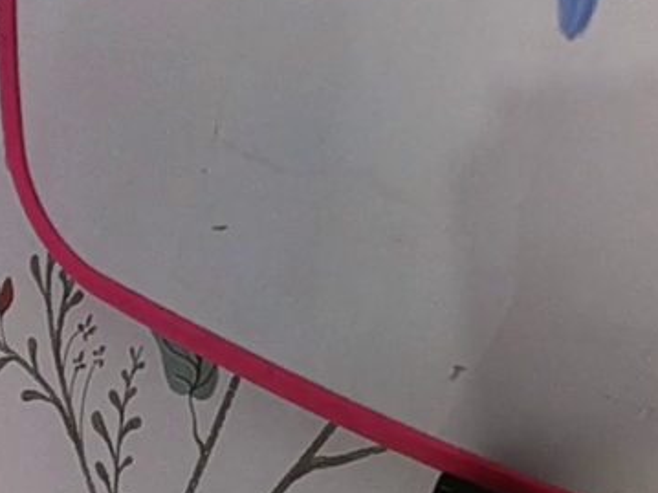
Of the two, the surface at column 237, row 438 and the surface at column 255, row 4, the one nearest the camera is the surface at column 255, row 4.
In camera coordinates, the surface at column 519, row 109 has a depth of 6.2 cm.
The camera is separated from the surface at column 655, row 466 by 7.2 cm.
Of the pair the surface at column 296, row 292 and the surface at column 87, row 486, the one farther out is the surface at column 87, row 486.
The surface at column 237, row 438 and the surface at column 39, row 189 sit about 6.3 cm from each other.
The estimated depth of the surface at column 39, row 189 from the camera is 11.3 cm.
The direct distance between the surface at column 87, row 486 and the surface at column 519, row 109 works out to 12.0 cm.
